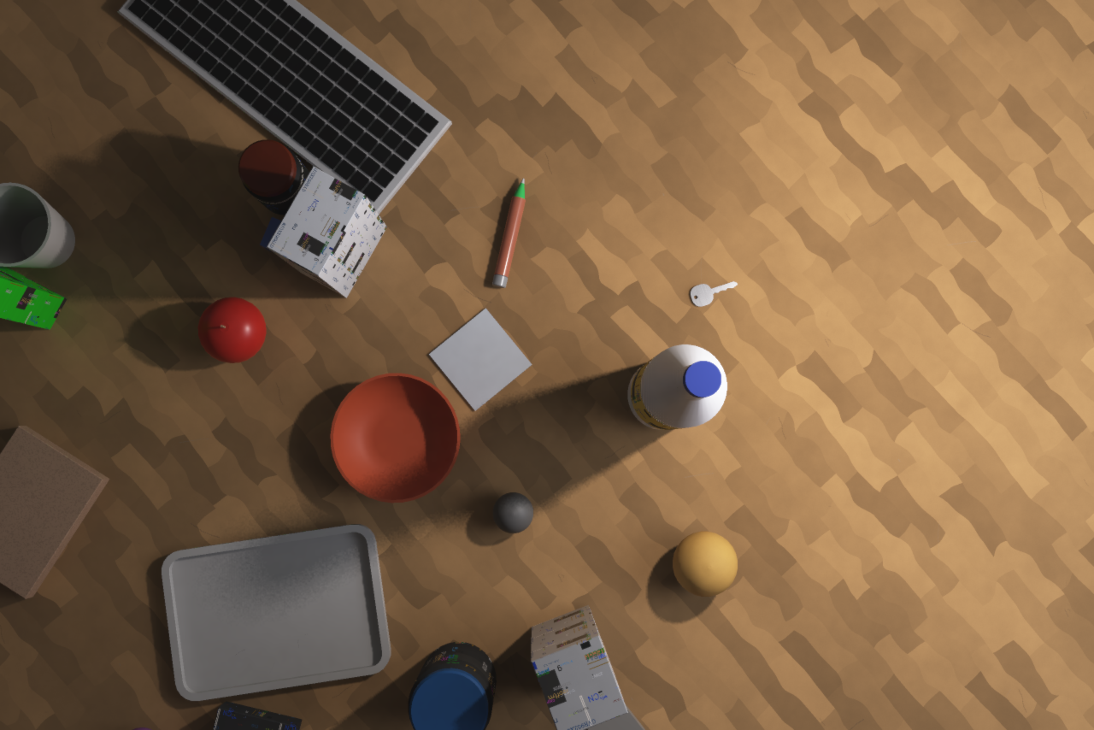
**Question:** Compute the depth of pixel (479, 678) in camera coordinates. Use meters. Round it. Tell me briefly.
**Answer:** About 1.1 m.

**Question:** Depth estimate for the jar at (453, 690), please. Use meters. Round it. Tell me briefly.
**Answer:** It's 1.1 m away.

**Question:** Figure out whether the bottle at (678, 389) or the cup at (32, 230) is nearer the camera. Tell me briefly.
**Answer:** It looks like the bottle is nearer.

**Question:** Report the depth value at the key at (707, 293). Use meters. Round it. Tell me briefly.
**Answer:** 1.3 m from the camera.

